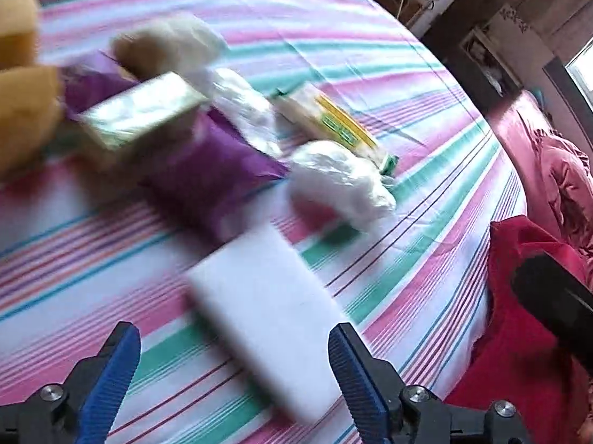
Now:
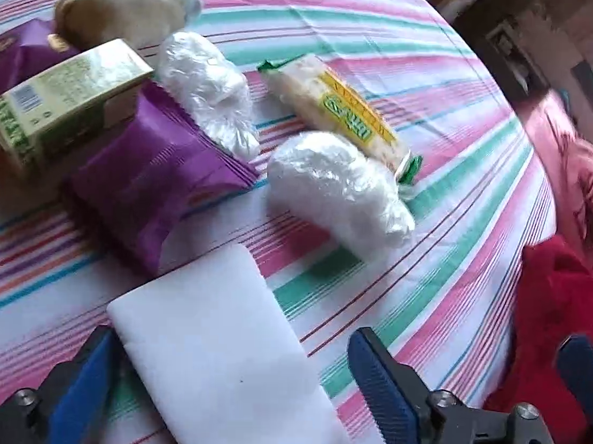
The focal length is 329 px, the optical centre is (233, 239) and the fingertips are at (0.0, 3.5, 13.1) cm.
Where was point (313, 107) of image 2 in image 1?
[315, 124]
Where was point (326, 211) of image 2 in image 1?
[333, 195]
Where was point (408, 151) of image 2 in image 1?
[386, 154]
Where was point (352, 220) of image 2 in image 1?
[351, 200]
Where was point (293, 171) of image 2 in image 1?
[307, 168]
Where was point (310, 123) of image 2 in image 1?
[312, 136]
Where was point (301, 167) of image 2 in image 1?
[312, 165]
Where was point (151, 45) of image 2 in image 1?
[190, 76]
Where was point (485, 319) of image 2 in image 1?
[463, 280]
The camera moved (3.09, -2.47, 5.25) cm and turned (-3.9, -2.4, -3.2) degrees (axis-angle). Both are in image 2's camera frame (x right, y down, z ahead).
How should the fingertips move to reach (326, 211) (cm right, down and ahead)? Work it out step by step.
Same point in image 1: (333, 195)
Lens distortion: small
With the camera's turn undone = (333, 195) rotated by (3.9, 2.4, 3.2) degrees = (352, 177)
Shift in y = 177 − 211 = -34 px
Pixels from centre = 177 − 239 = -62 px
Depth = (focal length × move down − pixels from centre × move ahead) ÷ shift = (329 × (-2.47) − (-62) × 5.25) ÷ (-34) = (-812.63 − (-325.5)) ÷ (-34) = -487.13 ÷ (-34) = 14.3 cm
Right of the camera ≈ 4.2 cm
Down from the camera ≈ -1.2 cm
From the fingertips = (right, down, depth) − fingertips = (4.2, -1.2, 14.3) − (0.0, 3.5, 13.1) = (4.2, -4.7, 1.2) cm
Between the fingers? no
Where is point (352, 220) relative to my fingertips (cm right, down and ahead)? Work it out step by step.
Same point in image 1: (351, 200)
Lens distortion: small
With the camera's turn undone = (351, 200) rotated by (3.9, 2.4, 3.2) degrees = (371, 183)
Shift in y = 183 − 220 = -37 px
Pixels from centre = 183 − 239 = -56 px
Depth = (focal length × move down − pixels from centre × move ahead) ÷ shift = (329 × (-2.47) − (-56) × 5.25) ÷ (-37) = (-812.63 − (-294)) ÷ (-37) = -518.63 ÷ (-37) = 14.0 cm
Right of the camera ≈ 5.3 cm
Down from the camera ≈ -0.8 cm
From the fingertips = (right, down, depth) − fingertips = (5.3, -0.8, 14.0) − (0.0, 3.5, 13.1) = (5.3, -4.3, 0.9) cm
Between the fingers? no
